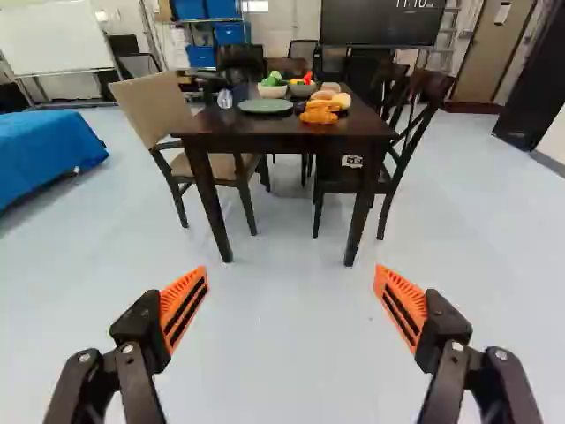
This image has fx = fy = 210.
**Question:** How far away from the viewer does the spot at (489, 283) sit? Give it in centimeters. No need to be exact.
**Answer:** about 107 cm

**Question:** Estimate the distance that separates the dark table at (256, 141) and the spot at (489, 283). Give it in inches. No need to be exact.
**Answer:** about 53 in

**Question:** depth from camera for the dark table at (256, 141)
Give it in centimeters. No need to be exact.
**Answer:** about 72 cm

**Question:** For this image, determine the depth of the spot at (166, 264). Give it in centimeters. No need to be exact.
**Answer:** about 116 cm

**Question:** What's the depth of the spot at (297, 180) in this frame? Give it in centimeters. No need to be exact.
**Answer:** about 181 cm

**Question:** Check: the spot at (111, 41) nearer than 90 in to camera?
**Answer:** no

